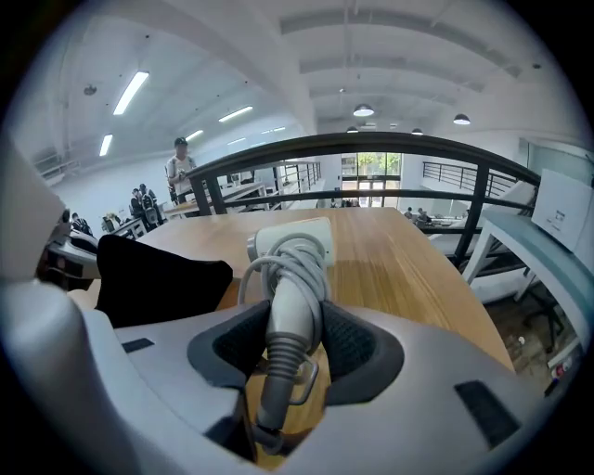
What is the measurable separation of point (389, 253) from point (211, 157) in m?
7.024

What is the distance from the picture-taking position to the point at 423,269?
0.599 feet

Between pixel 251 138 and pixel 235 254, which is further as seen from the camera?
pixel 251 138

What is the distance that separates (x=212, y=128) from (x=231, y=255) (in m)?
6.583

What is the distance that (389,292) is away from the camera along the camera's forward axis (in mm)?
164

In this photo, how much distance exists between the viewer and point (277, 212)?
51.7 centimetres

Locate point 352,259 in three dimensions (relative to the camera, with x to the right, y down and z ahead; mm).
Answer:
(100, 46, 237)

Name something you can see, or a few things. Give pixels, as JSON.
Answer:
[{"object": "coiled cord", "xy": [278, 264]}]

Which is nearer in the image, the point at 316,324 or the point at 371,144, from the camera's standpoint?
the point at 316,324

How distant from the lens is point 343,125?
16.917 feet

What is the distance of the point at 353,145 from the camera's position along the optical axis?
0.452 m

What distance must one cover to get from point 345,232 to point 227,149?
641.9 cm

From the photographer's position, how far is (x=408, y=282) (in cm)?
16.9

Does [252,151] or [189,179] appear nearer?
[252,151]

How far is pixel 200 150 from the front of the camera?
4844 mm

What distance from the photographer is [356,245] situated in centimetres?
27.2

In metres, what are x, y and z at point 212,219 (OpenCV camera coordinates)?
(-0.374, -0.064, 0.569)

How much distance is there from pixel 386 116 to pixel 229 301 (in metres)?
7.300
